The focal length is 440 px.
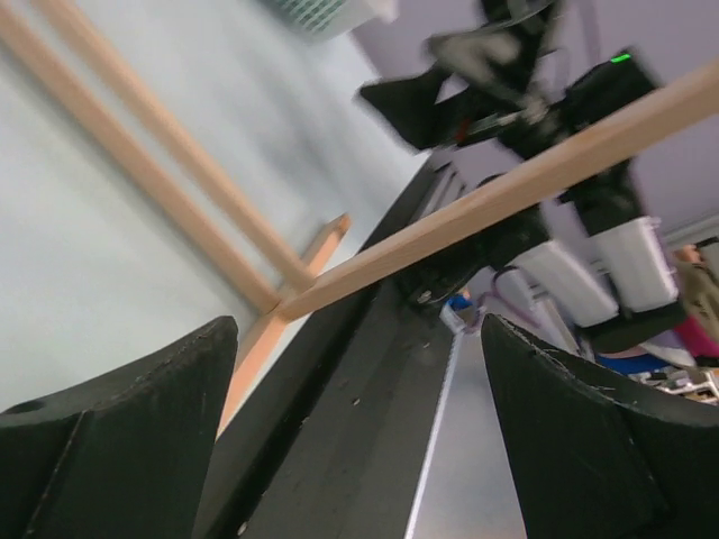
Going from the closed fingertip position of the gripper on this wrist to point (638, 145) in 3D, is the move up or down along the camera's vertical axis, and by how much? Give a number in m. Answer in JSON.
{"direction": "up", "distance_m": 0.070}

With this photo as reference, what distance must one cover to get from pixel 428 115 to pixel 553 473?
1.165 ft

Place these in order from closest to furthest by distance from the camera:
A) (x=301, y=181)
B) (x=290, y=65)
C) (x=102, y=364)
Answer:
(x=102, y=364) < (x=301, y=181) < (x=290, y=65)

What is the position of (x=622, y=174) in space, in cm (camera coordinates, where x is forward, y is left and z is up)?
(40.4, -24.1, 9.1)

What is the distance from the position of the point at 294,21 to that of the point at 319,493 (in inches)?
20.05

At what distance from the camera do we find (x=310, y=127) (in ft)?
1.541

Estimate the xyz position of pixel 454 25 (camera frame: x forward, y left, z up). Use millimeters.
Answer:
(690, -144, 393)

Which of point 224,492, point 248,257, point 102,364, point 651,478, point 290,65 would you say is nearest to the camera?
point 651,478

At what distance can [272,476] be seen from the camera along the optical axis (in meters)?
0.261

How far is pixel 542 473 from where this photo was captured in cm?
10.1

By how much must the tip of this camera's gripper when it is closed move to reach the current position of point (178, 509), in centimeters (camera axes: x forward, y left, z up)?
(-4.6, 4.2, -3.8)

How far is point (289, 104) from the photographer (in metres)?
0.456

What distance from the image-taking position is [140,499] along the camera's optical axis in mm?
86

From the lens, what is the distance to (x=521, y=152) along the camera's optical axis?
389 mm

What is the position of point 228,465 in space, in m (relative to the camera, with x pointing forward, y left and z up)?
(0.248, 0.077, -0.110)

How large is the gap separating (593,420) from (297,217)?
1.095 ft

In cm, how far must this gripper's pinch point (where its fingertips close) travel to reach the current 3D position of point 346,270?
11.6

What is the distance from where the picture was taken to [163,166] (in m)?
0.277

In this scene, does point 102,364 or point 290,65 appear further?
point 290,65

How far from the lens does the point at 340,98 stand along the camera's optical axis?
55.8cm

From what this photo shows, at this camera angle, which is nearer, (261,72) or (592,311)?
(261,72)

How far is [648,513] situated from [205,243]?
26.9 centimetres

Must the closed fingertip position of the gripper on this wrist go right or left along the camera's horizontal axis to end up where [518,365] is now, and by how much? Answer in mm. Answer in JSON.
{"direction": "right", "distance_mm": 43}

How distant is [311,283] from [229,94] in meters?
0.211

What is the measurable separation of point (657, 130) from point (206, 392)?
19.2 cm

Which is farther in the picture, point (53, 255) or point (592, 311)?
point (592, 311)

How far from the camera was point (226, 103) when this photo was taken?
1.237ft
